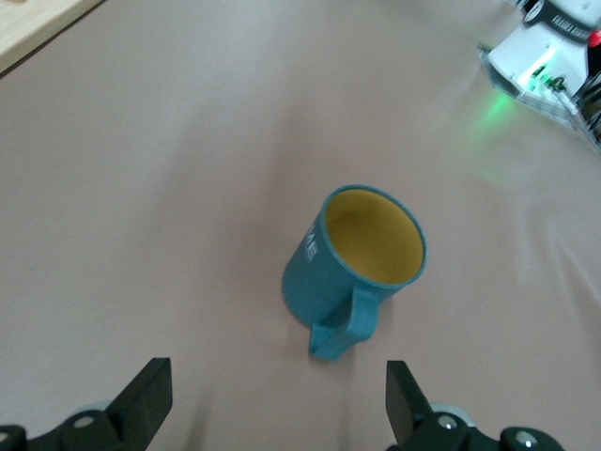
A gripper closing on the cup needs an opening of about 6.8 centimetres.
